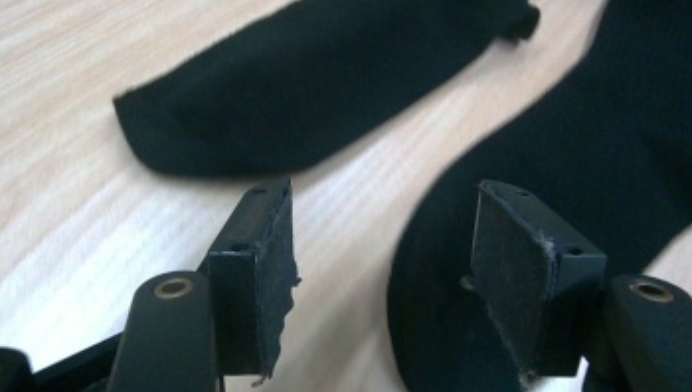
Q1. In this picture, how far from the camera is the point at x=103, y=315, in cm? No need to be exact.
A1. roughly 14 cm

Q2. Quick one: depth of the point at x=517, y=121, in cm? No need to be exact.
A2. roughly 19 cm

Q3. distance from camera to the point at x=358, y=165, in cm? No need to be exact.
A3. roughly 17 cm

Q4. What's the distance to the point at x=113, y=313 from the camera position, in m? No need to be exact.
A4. roughly 0.14 m

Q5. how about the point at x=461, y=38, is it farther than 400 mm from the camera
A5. no

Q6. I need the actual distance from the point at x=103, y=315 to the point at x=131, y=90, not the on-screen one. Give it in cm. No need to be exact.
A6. roughly 9 cm

